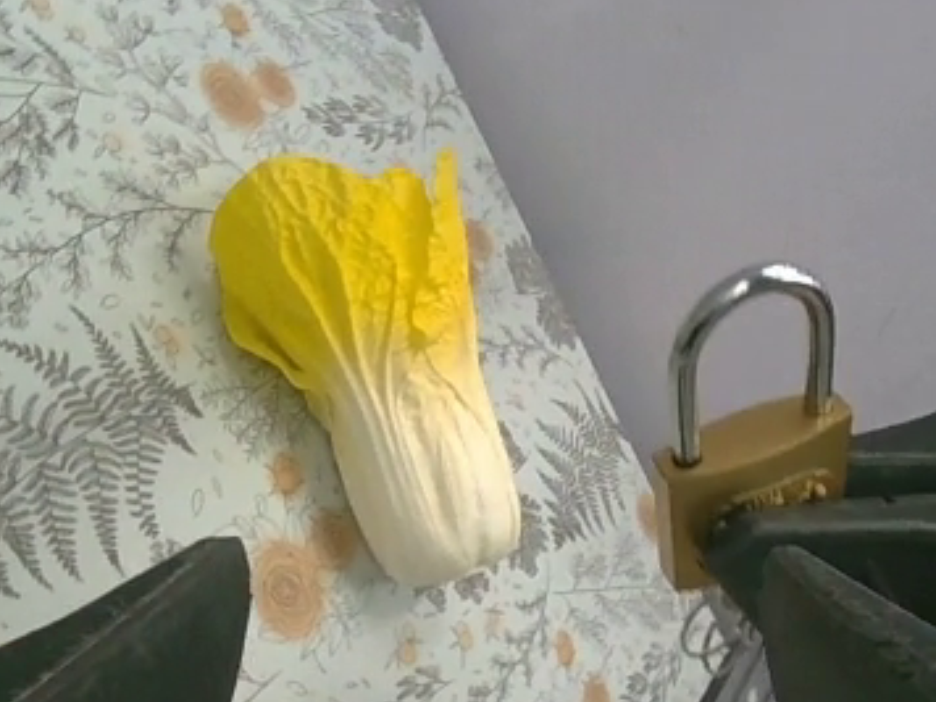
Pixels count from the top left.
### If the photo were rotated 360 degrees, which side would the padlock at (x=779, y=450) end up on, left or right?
right

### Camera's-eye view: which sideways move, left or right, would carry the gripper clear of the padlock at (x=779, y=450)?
left

